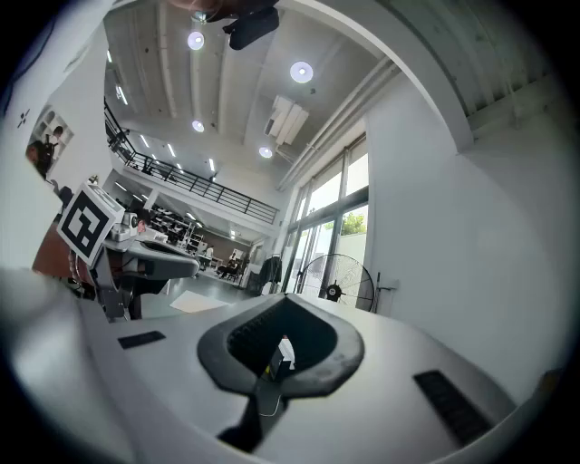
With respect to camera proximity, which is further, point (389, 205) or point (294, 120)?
point (294, 120)

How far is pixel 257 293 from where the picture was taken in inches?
177.84

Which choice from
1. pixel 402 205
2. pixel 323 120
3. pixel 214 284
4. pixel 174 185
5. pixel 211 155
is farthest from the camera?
pixel 211 155

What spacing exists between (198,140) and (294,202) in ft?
17.94

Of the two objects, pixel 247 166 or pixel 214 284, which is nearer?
pixel 214 284

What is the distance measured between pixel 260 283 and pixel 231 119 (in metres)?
6.51

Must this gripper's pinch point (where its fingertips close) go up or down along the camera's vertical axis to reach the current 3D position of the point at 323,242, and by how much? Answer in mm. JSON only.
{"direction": "down", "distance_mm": 287}

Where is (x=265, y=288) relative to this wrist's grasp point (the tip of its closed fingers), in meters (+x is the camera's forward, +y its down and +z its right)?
(4.439, 2.115, -0.784)

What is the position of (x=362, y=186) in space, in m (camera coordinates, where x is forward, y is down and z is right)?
(2.476, -0.825, 1.514)

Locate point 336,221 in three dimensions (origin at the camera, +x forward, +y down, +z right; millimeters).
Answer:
(2747, -120, 1025)

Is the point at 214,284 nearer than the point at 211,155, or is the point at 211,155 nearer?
the point at 214,284

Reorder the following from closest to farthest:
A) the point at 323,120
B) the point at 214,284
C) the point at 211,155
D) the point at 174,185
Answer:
the point at 323,120 → the point at 214,284 → the point at 174,185 → the point at 211,155

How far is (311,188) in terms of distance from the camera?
5.00 m

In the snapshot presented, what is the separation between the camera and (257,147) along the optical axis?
222.85 inches

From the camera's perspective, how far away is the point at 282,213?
20.011 feet

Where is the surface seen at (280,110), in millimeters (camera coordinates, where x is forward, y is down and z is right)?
(3471, -3644, -216)

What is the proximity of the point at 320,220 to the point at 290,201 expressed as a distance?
2639mm

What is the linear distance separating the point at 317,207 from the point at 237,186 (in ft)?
13.53

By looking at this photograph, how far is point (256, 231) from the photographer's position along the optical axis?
19.660ft

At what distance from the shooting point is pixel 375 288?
1.14 m

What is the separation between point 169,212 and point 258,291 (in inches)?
199.41

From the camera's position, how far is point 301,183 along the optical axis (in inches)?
229.64

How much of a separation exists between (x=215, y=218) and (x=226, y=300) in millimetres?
3975

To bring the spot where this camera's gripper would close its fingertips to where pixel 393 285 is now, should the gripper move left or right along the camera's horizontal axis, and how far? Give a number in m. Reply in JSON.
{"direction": "right", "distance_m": 0.974}

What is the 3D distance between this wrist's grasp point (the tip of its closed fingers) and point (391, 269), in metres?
1.44

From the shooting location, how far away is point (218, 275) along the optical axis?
18.137ft

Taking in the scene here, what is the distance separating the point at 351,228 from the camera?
93.98 inches
